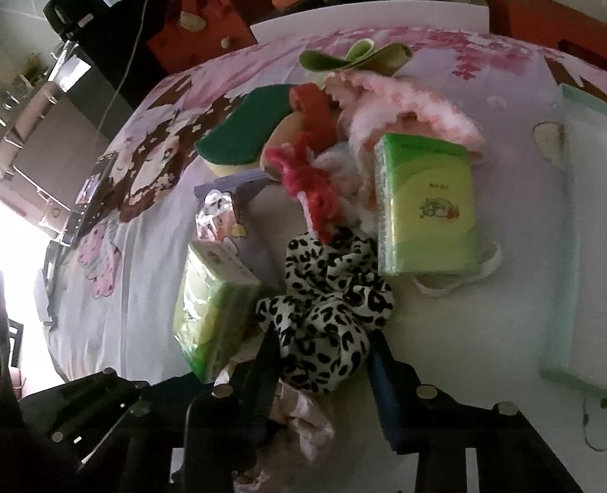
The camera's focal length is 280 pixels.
Seen from the camera, pixel (195, 230) lies further off than the leopard-print scrunchie seen at (320, 323) by about 9.9 cm.
The scene depth at the dark phone seen at (90, 191) is 33.4 cm.
distance from the dark phone seen at (90, 191) to pixel (525, 135) is roughly 53.2 cm
In this image, the depth of pixel (325, 289) is roughly 13.0 cm.
In the depth comparison of pixel (525, 135) and pixel (499, 101), the closer one is pixel (525, 135).
When pixel (279, 447) and pixel (481, 248) are compared by distance to the camera, the closer is pixel (279, 447).
From the lens, pixel (289, 428) is about 10.3 cm away.
